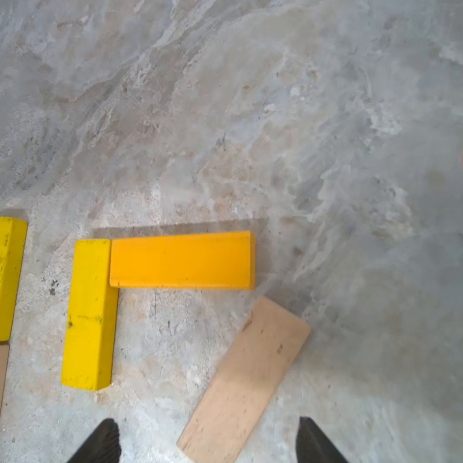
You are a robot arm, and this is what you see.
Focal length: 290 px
<question>Report the depth value at the yellow block seen at (211, 261).</question>
<answer>Approx. 0.165m.</answer>
<question>need width of the yellow block seen at (211, 261)</question>
<answer>Approx. 0.029m.</answer>
